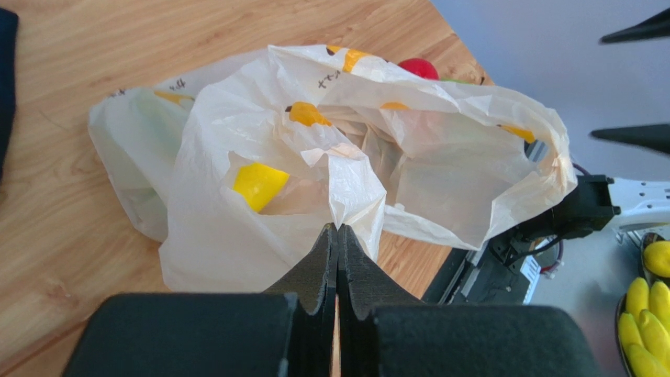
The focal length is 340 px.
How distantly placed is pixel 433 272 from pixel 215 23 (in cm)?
45.1

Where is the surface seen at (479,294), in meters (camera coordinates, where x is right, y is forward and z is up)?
(0.211, 0.510, -0.155)

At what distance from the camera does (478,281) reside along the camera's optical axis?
519 mm

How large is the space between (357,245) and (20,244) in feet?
1.059

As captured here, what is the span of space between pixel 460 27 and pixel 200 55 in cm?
58.3

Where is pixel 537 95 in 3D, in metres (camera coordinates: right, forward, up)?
(0.444, 0.757, 0.217)

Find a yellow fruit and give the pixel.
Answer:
(259, 184)

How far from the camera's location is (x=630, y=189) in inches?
18.65

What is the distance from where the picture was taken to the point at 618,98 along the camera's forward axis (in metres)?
0.675

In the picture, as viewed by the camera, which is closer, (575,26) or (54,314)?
(54,314)

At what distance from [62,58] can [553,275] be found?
0.776m

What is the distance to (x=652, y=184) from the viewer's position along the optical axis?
470mm

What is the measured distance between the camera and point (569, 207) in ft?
1.605

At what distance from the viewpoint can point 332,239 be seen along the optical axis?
0.413ft

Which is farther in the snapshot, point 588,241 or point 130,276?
point 588,241

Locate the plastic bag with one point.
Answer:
[236,243]

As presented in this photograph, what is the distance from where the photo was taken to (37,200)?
0.298 m

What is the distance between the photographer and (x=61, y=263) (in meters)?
0.292

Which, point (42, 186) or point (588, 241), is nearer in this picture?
point (42, 186)
